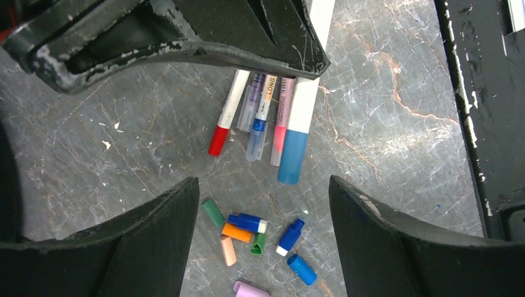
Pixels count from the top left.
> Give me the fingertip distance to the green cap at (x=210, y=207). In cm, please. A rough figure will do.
15 cm
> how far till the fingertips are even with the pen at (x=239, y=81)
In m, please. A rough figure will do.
0.13 m
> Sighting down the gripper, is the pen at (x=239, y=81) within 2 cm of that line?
no
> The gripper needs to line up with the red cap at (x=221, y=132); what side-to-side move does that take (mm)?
42 mm to the left
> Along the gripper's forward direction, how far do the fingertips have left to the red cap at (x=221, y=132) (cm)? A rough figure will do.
10 cm
